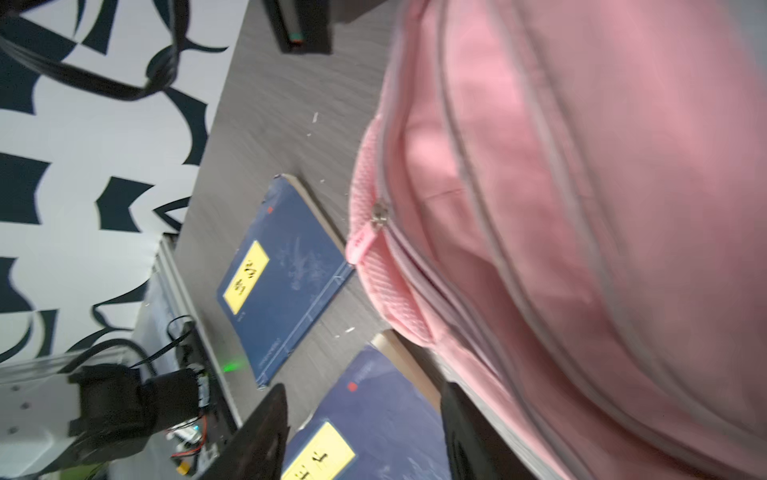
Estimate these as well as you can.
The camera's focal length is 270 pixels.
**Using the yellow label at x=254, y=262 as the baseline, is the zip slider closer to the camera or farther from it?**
closer

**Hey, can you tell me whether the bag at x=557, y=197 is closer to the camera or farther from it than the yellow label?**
closer

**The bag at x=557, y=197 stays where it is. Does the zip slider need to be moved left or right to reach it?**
right

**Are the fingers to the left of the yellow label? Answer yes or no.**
no

